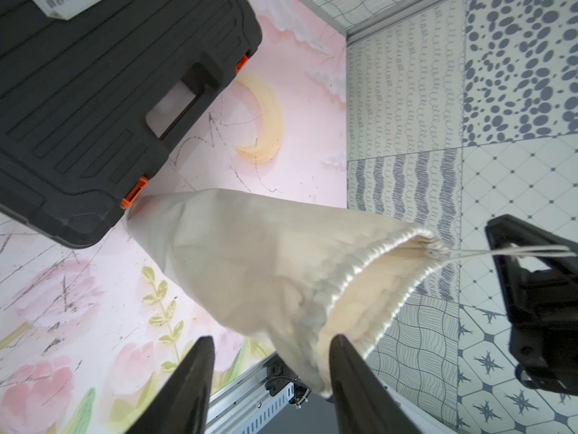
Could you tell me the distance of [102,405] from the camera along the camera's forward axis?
0.952 feet

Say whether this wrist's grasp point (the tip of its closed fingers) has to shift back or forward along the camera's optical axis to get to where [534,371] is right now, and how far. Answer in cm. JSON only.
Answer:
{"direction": "forward", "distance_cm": 9.5}

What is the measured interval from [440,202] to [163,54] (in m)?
0.658

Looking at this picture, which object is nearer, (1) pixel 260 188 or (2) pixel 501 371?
(1) pixel 260 188

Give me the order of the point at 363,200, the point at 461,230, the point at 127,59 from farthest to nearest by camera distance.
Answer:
1. the point at 363,200
2. the point at 461,230
3. the point at 127,59

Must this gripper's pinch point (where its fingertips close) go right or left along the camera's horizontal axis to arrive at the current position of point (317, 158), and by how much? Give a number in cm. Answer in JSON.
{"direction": "right", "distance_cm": 7.4}

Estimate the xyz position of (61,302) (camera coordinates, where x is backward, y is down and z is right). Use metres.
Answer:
(-0.254, 0.089, -0.254)

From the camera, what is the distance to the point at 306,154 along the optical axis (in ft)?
1.874

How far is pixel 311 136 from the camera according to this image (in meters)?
0.586

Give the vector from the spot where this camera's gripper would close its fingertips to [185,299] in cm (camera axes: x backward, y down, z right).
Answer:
(-26.9, 7.0, -15.2)

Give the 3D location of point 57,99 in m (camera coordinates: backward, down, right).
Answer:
(-0.188, -0.092, -0.195)

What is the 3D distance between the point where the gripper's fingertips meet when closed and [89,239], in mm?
217

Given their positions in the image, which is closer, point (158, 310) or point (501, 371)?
point (158, 310)

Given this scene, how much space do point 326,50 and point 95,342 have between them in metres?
0.713

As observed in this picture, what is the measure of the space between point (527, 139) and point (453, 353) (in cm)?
49.5

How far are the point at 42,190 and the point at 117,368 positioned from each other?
0.764 feet

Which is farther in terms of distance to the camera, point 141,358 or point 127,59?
point 141,358

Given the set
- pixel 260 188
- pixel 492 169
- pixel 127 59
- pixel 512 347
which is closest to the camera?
pixel 512 347

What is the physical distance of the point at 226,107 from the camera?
0.402 metres

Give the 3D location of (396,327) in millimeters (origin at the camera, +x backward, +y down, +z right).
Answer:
(-751, 304, 315)

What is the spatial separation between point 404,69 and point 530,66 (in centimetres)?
24.7

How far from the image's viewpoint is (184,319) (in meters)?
0.365

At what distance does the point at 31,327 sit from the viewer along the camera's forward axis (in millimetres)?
237

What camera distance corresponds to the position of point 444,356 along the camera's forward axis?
67.3cm

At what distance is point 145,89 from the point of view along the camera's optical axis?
23.8 centimetres

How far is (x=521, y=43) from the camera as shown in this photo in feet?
1.715

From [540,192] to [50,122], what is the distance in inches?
30.60
